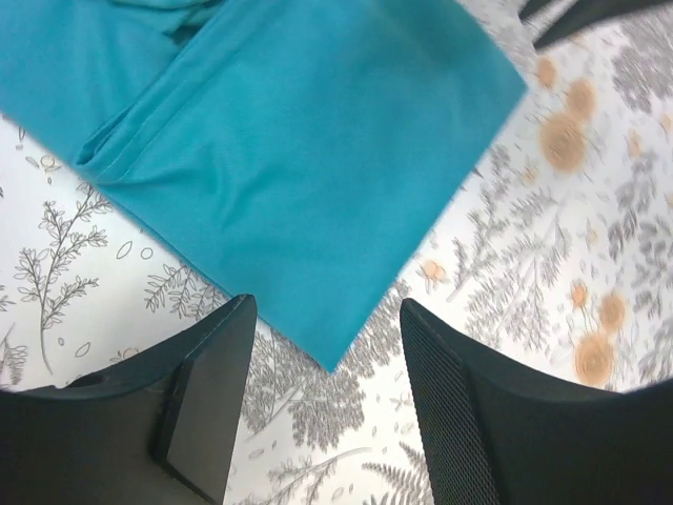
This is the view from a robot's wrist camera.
Prompt: Depth-wise, the spot at (62, 431) or the spot at (646, 32): which comes first?
[A] the spot at (646, 32)
[B] the spot at (62, 431)
Response: B

Prompt: Which one is more in the foreground, the spot at (532, 95) or the spot at (240, 113)?
[A] the spot at (240, 113)
[B] the spot at (532, 95)
Response: A

Prompt: Estimate depth: the spot at (279, 167).
[A] 0.160 m
[B] 0.359 m
[C] 0.538 m
[D] 0.240 m
Response: D

Prompt: Need depth of the spot at (614, 82) from the camera.
[A] 0.337 m
[B] 0.216 m
[C] 0.821 m
[D] 0.526 m
Response: A

Prompt: distance from the spot at (240, 113) to the spot at (451, 195)?
[A] 0.678 m
[B] 0.405 m
[C] 0.242 m
[D] 0.145 m
Response: D

Prompt: For the log: distance between the spot at (279, 167) and the spot at (532, 95)?
[A] 0.098 m
[B] 0.444 m
[C] 0.945 m
[D] 0.209 m
Response: D

Prompt: How far is it from the spot at (646, 32) over to the spot at (614, 82)?
[A] 0.013 m
[B] 0.028 m
[C] 0.061 m
[D] 0.134 m
Response: C

